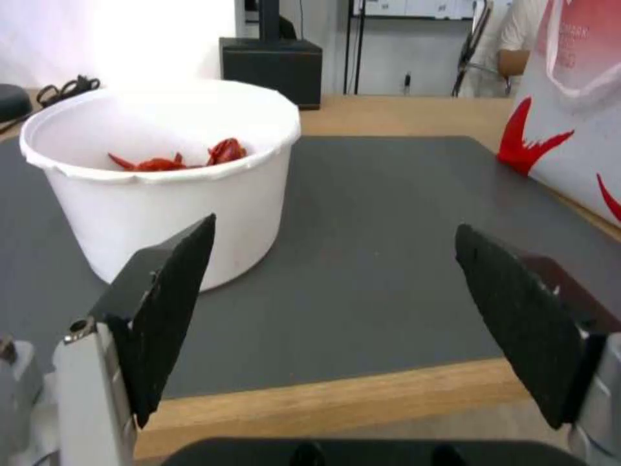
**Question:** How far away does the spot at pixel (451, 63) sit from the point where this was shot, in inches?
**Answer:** 124.7 in

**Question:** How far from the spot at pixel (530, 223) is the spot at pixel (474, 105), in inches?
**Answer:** 20.4 in

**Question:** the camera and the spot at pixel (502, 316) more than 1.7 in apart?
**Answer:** yes

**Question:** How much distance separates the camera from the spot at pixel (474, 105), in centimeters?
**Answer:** 81.0 cm

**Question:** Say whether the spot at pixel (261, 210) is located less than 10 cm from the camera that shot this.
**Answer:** no

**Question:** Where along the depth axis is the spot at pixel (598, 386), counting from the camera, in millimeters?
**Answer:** 75 mm

